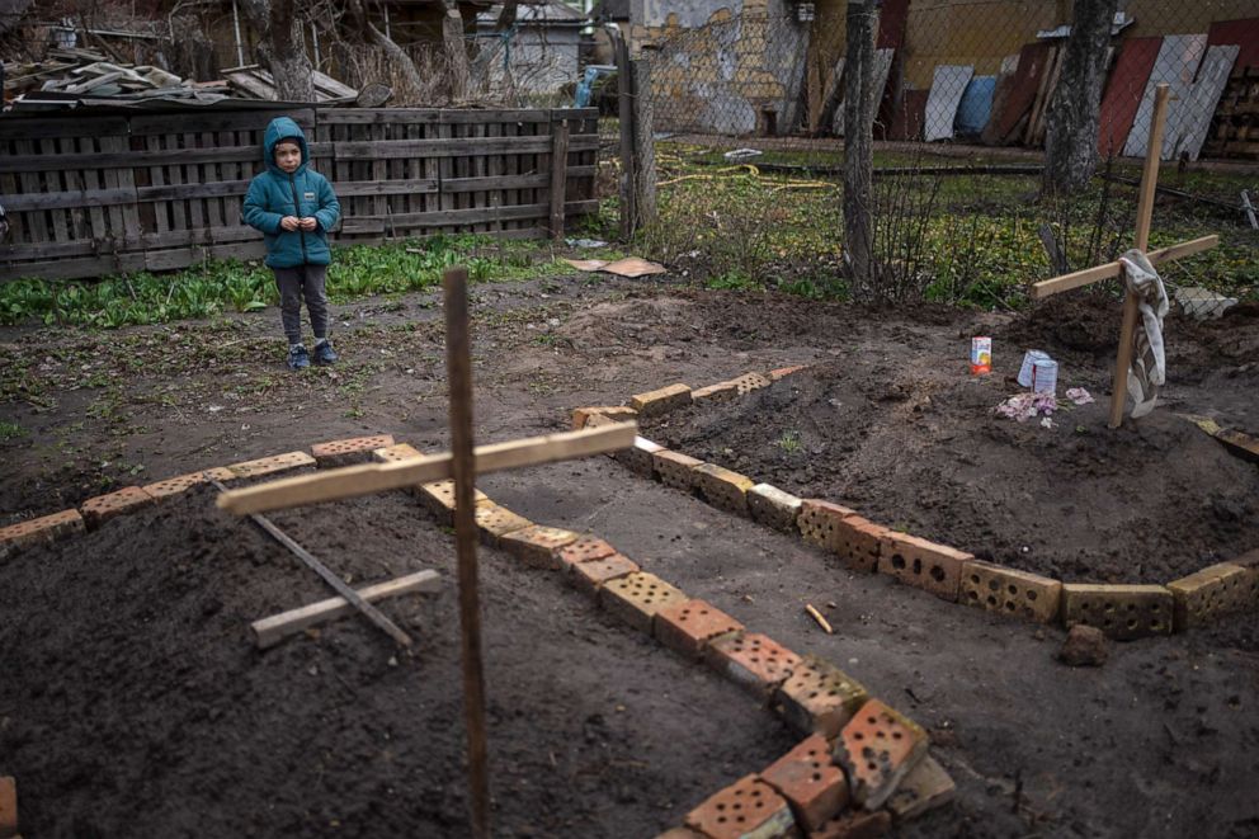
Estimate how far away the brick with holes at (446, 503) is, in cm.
437.5
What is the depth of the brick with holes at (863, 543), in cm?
425.0
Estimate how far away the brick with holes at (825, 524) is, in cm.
439.8
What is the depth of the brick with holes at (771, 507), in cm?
459.8
